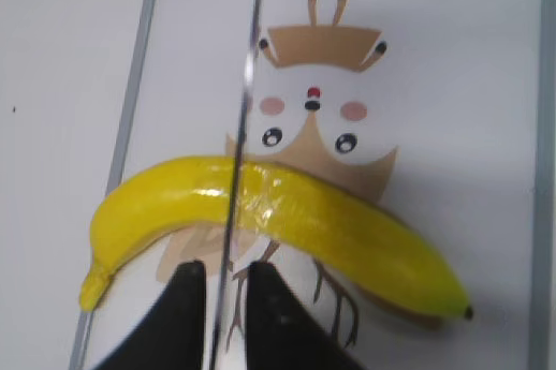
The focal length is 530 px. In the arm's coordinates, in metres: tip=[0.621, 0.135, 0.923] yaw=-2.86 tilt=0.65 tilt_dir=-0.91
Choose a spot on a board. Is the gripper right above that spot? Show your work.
Board: pixel (433, 127)
Going straight down, the gripper lands at: (302, 299)
Gap right in the image ~ 0.065 m
Gap up in the image ~ 0.080 m
Image right, in the arm's axes = (cos(yaw), sin(yaw)) = (cos(-2.86), sin(-2.86)) = (-0.961, -0.278)
Image up, in the arm's axes = (-sin(yaw), cos(yaw)) = (0.278, -0.961)
Move = gap right * image right + gap up * image up = 0.065 * (-0.961, -0.278) + 0.080 * (0.278, -0.961) = (-0.040, -0.095) m
New position = tip + move = (0.621, 0.135) + (-0.040, -0.095) = (0.581, 0.040) m
Distance to move = sqrt((-0.040)**2 + (-0.095)**2) = 0.103 m
Lined up (within 0.02 m)? 0.103 >= 0.02, so no
